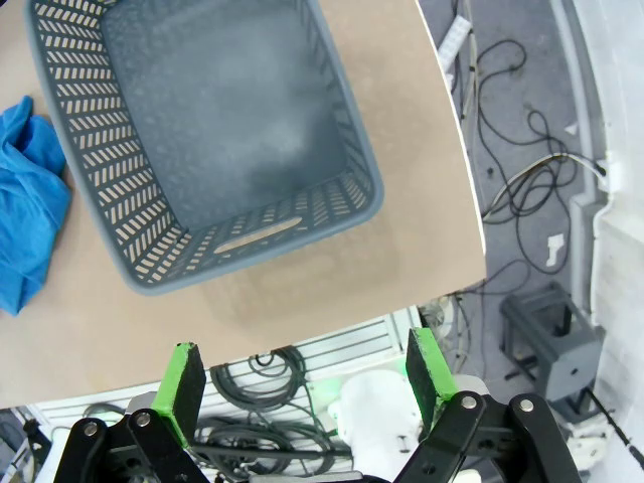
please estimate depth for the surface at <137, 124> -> 34 centimeters from the camera.
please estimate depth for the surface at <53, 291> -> 42 centimeters from the camera.
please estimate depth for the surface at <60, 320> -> 44 centimeters from the camera.
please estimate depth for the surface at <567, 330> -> 140 centimeters from the camera.
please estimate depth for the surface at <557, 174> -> 125 centimeters from the camera.
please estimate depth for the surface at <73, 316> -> 43 centimeters from the camera.
